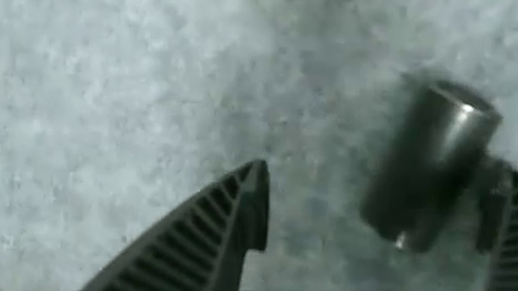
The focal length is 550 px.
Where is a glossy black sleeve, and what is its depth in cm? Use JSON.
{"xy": [433, 160], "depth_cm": 11.2}
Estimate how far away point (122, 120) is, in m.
0.183
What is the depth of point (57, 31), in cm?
21.0
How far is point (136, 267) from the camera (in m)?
0.091
